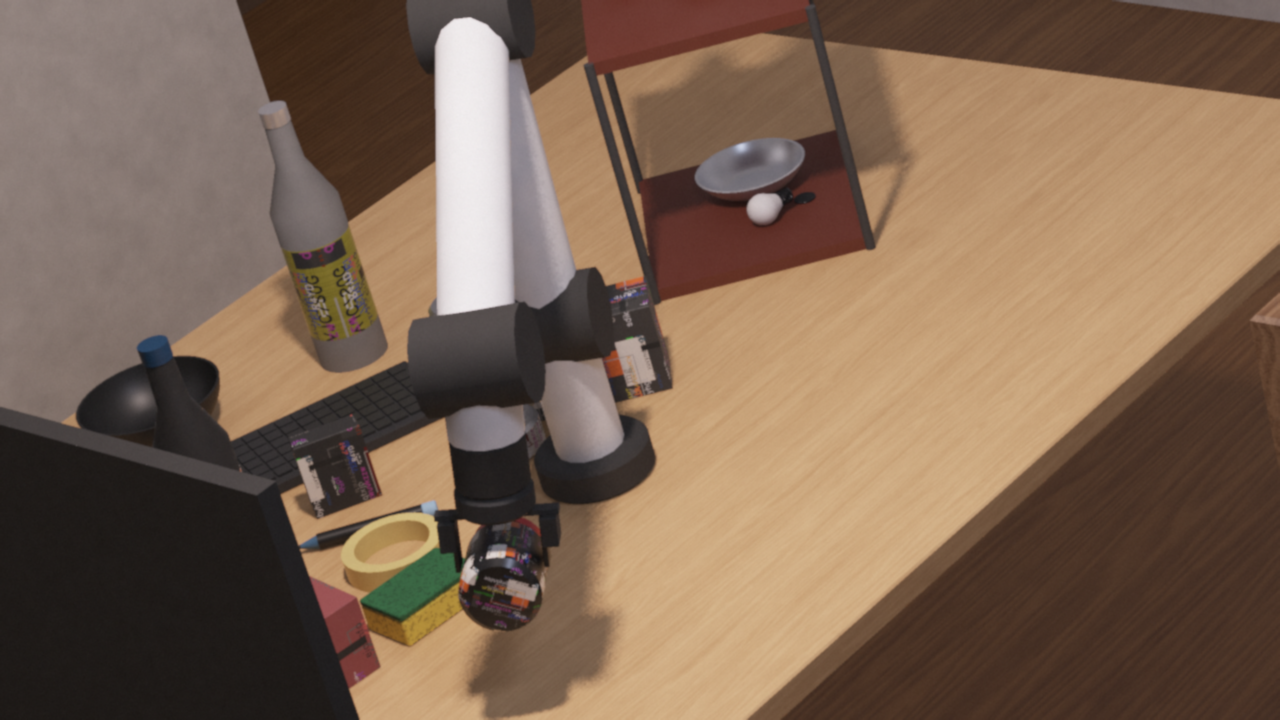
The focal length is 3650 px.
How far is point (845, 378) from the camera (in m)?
3.611
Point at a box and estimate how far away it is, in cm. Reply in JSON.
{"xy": [335, 466], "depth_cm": 361.5}
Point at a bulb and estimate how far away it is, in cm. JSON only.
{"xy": [768, 206], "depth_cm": 389.5}
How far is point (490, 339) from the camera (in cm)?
308.1
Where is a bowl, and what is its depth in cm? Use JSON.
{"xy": [750, 168], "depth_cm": 403.1}
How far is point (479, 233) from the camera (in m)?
3.171
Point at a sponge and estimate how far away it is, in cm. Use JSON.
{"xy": [415, 599], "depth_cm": 338.4}
